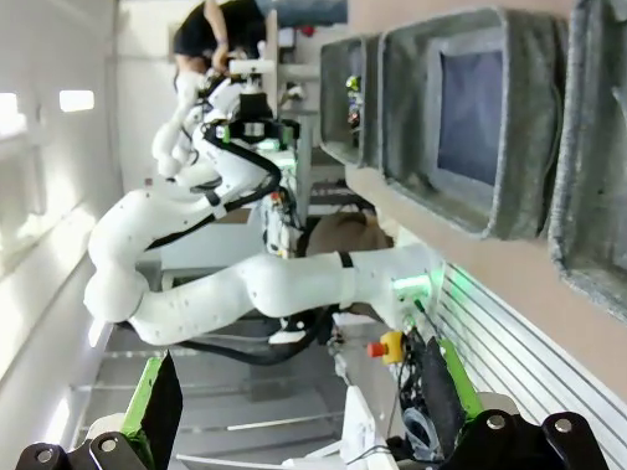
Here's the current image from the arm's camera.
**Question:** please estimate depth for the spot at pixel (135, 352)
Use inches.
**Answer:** Roughly 157.6 in.

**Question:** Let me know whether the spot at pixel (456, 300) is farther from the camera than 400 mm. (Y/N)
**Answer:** Y.

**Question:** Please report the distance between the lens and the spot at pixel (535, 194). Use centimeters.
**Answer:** Roughly 38.7 cm.

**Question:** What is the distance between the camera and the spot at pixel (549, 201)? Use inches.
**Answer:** Roughly 15.7 in.

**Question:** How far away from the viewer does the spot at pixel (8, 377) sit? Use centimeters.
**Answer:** Roughly 225.3 cm.

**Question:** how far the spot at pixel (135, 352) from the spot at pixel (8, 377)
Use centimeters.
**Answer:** Roughly 177.7 cm.

